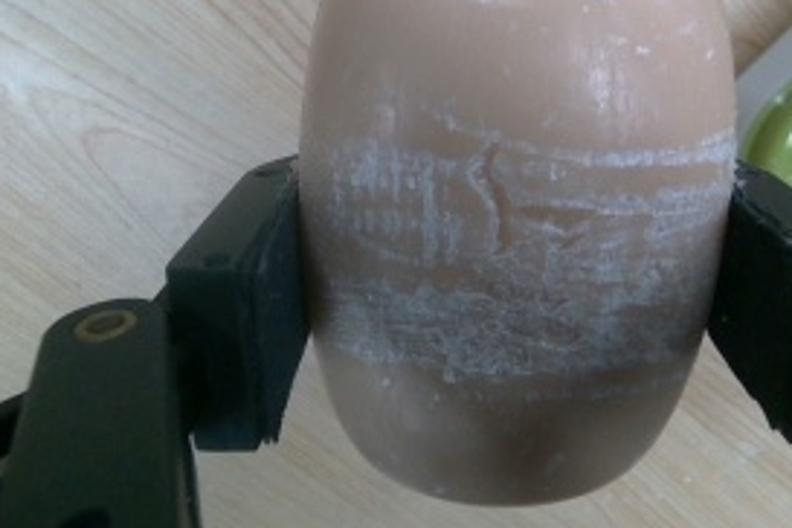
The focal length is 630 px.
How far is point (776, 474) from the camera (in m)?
0.202
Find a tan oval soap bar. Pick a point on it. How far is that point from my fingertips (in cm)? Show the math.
Where the fingertips would meet: at (515, 216), depth ≈ 11.2 cm
Tan oval soap bar: at (514, 126), depth ≈ 6.6 cm
Forward = object depth - fingertip depth = 6.6 - 11.2 = -4.6 cm
Right of the fingertips ≈ -0.4 cm
Down from the fingertips ≈ -1.2 cm
Distance = sqrt(forward^2 + right^2 + down^2) = sqrt((-4.6)^2 + (-0.4)^2 + (-1.2)^2) = 4.8 cm
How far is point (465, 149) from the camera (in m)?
0.067
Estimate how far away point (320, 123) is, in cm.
7.4
